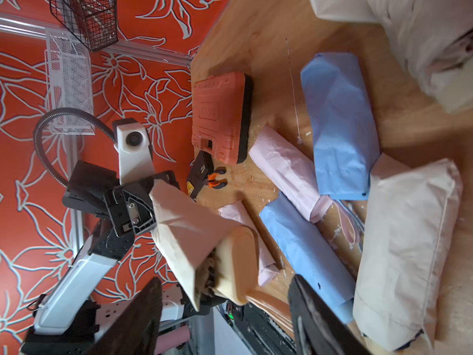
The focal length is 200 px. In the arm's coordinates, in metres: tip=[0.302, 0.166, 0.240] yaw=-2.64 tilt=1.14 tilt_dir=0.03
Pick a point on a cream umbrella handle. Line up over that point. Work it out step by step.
Cream umbrella handle: pixel (238, 261)
Spot straight below the gripper: (406, 231)
Offset right in the image ≈ -0.032 m
Offset up in the image ≈ -0.006 m
Image right, in the arm's axes = (cos(yaw), sin(yaw)) = (cos(-2.64), sin(-2.64)) = (-0.877, -0.481)
Image up, in the arm's axes = (-sin(yaw), cos(yaw)) = (0.481, -0.877)
Move = offset right · image right + offset up · image up = -0.032 · (-0.877, -0.481) + (-0.006) · (0.481, -0.877) = (0.025, 0.021) m
Target = tip + move = (0.302, 0.166) + (0.025, 0.021) = (0.327, 0.187) m
Distance to move = √(0.025² + 0.021²) = 0.033 m
Lined up before moving (within 0.02 m)? 0.033 ≥ 0.02, so no
